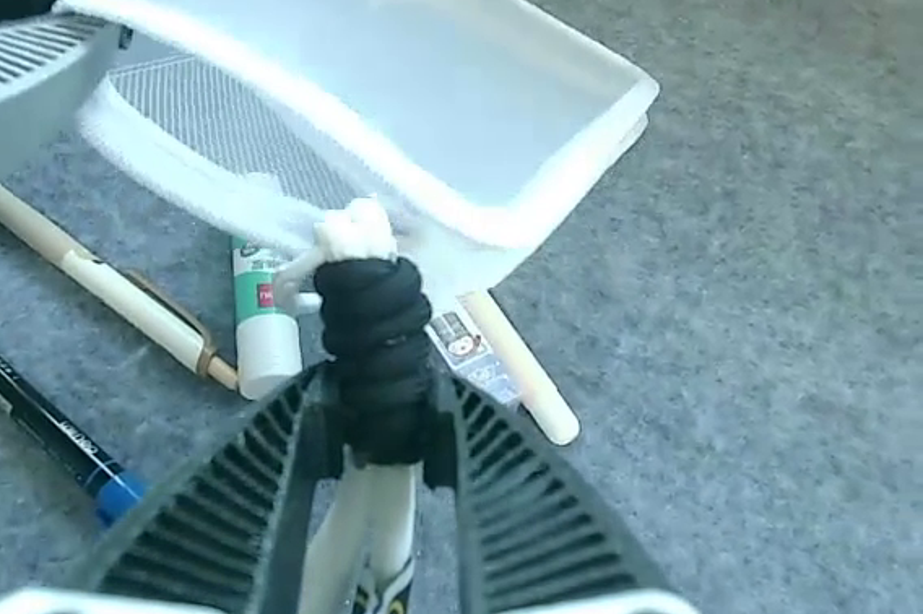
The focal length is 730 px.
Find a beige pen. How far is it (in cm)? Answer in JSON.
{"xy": [96, 285], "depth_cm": 24.5}
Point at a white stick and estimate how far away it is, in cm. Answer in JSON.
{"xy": [520, 376], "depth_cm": 23.6}
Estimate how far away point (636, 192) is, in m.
0.295
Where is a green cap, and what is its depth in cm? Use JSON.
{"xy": [260, 322], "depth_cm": 23.1}
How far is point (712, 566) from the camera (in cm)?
21.4
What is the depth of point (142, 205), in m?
0.274
